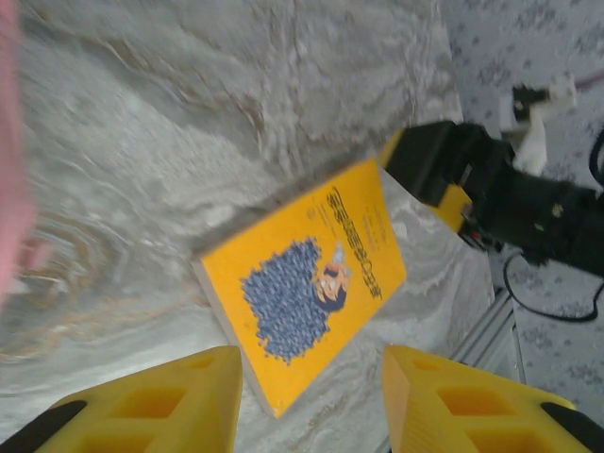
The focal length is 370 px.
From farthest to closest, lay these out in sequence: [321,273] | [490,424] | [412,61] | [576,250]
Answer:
[412,61] > [321,273] > [576,250] > [490,424]

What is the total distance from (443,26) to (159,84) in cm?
45.4

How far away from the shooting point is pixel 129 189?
9.05 inches

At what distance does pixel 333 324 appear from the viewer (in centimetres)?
32.8

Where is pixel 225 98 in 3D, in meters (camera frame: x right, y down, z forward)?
(-0.062, -0.097, 0.279)

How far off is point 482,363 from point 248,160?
49.6cm

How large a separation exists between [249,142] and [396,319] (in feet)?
0.850

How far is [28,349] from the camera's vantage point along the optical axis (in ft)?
0.629

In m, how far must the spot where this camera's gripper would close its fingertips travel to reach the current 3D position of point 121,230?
0.178

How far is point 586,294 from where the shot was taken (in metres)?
0.584

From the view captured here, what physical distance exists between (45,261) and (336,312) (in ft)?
0.725

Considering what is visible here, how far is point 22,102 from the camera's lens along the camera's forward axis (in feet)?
0.636

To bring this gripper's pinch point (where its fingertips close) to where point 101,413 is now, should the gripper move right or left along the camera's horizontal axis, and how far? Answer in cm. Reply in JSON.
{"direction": "left", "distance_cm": 3.5}

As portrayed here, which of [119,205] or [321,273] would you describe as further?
[321,273]

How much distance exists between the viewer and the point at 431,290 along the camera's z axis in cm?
47.5

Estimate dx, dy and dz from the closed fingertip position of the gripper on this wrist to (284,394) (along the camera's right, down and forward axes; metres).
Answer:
(-0.019, 0.095, 0.195)

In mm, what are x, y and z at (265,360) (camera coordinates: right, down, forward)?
(-31, 100, 276)

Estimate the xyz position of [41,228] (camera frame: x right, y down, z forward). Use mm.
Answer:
(-143, 1, 198)

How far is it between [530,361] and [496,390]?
748mm

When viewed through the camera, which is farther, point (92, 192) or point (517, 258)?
point (517, 258)

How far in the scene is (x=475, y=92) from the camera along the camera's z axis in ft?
1.956

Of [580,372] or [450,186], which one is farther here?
[580,372]

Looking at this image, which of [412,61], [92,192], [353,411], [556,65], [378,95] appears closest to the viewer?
[92,192]

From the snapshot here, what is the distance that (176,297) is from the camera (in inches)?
9.72

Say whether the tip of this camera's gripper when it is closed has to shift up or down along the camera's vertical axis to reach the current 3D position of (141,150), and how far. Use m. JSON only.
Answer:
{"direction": "up", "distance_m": 0.084}

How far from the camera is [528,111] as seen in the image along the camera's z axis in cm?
28.2

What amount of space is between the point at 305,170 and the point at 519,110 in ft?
0.584
